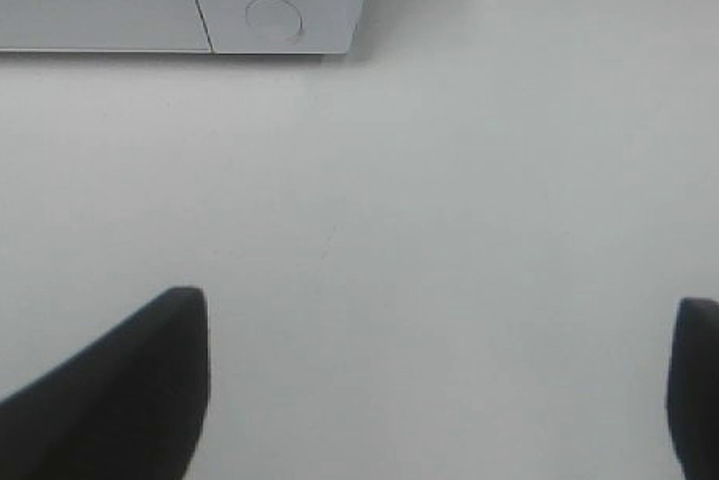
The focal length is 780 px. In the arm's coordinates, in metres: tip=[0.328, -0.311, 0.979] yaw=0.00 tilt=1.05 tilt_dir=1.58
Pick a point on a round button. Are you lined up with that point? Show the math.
Round button: pixel (274, 18)
Spot straight below the gripper: below the image
Gap right in the image ≈ -0.111 m
Gap up in the image ≈ 0.335 m
Image right, in the arm's axes = (cos(yaw), sin(yaw)) = (cos(0.00), sin(0.00)) = (1.000, 0.000)
Image up, in the arm's axes = (-sin(yaw), cos(yaw)) = (0.000, 1.000)
Move = gap right · image right + gap up · image up = -0.111 · (1.000, 0.000) + 0.335 · (0.000, 1.000) = (-0.111, 0.335) m
Goal = tip + move = (0.328, -0.311) + (-0.111, 0.335) = (0.217, 0.024) m
Distance to move = √((-0.111)² + 0.335²) = 0.353 m
Lined up (within 0.02 m)? 0.353 ≥ 0.02, so no
